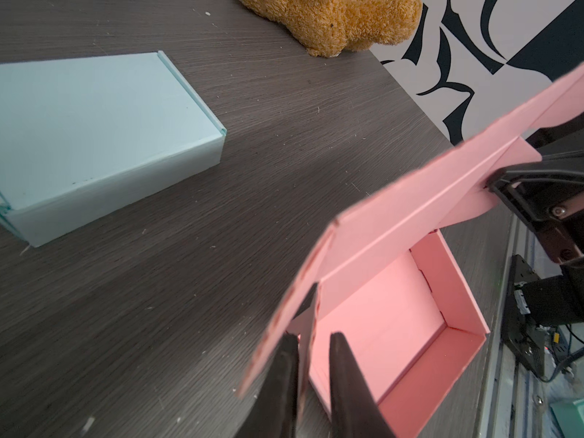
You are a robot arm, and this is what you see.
<question>From where this photo was taken, how far away is the spot at [134, 380] (inches)? Roughly is fine.</question>
<answer>7 inches</answer>
<question>Need to know the nearer one: the spot at [575, 397] or the spot at [360, 338].</question>
<answer>the spot at [360, 338]</answer>
<question>How far is the spot at [238, 130] from me, looking through this camera (inches)? Roughly is fine.</question>
<answer>12 inches</answer>
<question>Which is closer to the camera if you compare the spot at [76, 371] and the spot at [149, 151]?</question>
<answer>the spot at [76, 371]</answer>
<question>i need the depth for the spot at [42, 50]
Answer in inches. Roughly is fine.</question>
<answer>9 inches</answer>
